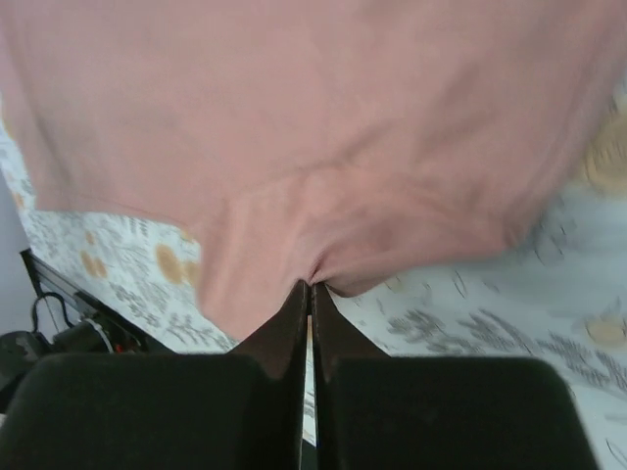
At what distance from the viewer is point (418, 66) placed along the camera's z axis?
0.150m

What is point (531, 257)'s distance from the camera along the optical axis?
15.0 centimetres

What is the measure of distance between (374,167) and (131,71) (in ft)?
0.689

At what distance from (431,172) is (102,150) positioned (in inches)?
12.40

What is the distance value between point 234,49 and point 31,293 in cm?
74.1

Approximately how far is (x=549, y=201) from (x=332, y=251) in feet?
0.298

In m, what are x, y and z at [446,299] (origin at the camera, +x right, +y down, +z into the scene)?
(0.062, 0.028, 0.180)

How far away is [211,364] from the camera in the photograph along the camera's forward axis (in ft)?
0.110

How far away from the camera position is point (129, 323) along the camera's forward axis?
479 mm

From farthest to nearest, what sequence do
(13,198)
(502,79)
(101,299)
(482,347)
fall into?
1. (13,198)
2. (101,299)
3. (482,347)
4. (502,79)

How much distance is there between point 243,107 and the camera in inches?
8.53

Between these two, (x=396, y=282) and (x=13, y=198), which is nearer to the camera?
(x=396, y=282)

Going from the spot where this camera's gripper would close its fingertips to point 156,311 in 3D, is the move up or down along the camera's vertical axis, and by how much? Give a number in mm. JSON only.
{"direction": "down", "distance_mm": 58}

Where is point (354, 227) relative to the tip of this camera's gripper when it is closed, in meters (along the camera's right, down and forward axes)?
(0.021, -0.025, 0.034)

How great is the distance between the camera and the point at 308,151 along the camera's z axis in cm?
19.7

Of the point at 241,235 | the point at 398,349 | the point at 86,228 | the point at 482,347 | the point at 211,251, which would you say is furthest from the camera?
the point at 86,228

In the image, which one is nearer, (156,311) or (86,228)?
(156,311)

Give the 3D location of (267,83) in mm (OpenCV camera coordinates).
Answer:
(-24, -81, 200)

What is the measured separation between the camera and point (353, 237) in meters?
0.182

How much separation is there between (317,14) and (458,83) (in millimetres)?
72

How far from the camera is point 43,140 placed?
44.1 centimetres

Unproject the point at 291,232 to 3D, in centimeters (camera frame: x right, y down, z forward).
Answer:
(-1.3, -0.4, 22.1)

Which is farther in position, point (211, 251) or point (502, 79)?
point (211, 251)

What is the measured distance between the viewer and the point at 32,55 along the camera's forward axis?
1.240 feet

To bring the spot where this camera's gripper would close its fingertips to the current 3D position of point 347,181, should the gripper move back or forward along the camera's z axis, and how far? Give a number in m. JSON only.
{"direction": "forward", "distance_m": 0.040}

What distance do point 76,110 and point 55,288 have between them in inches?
16.64

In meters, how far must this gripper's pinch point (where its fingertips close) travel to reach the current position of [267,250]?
0.095
